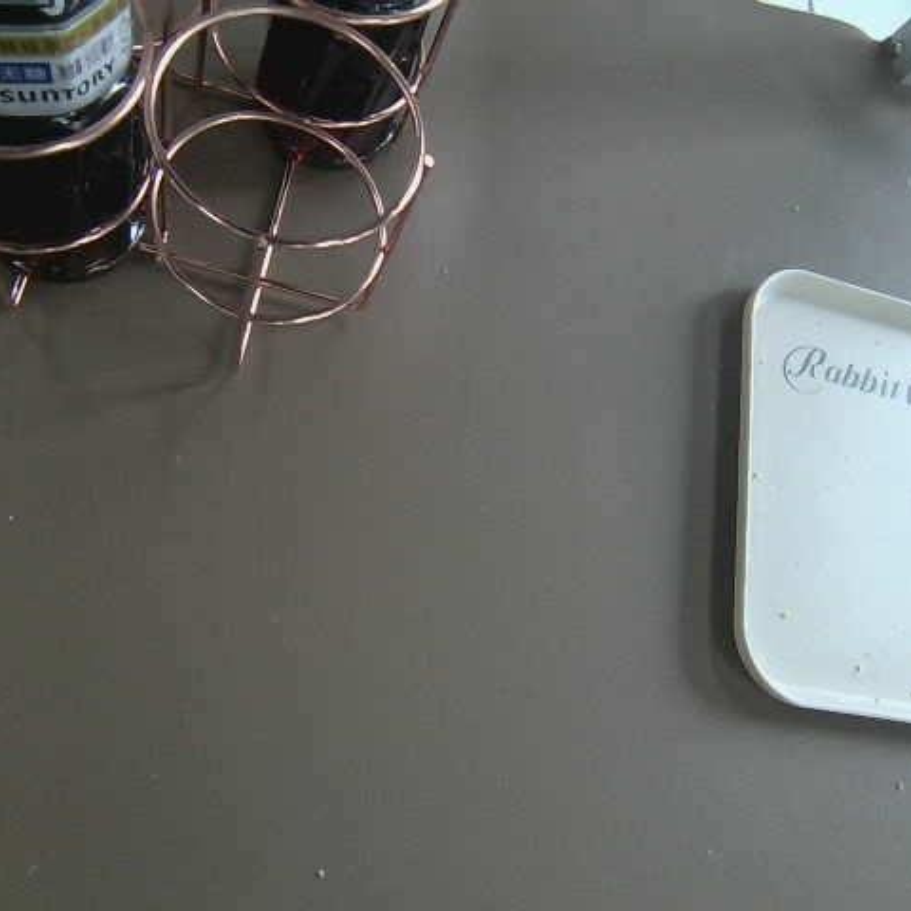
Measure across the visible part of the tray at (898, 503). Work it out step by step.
Physical span ≈ 21.9 cm
Edges: (894, 717), (907, 304)
Span in the image = √((907 - 894)² + (717 - 304)²) = 413 px
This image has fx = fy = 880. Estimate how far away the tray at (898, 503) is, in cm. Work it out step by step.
Distance = focal length · physical span / span in the image = 880 · 21.9 / 413 = 46.7 cm
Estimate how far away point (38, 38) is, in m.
0.232
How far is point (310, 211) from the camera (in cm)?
39.6
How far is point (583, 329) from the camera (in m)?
0.425
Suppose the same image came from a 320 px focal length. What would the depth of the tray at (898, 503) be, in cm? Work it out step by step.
Distance = focal length · physical span / span in the image = 320 · 21.9 / 413 = 17.0 cm
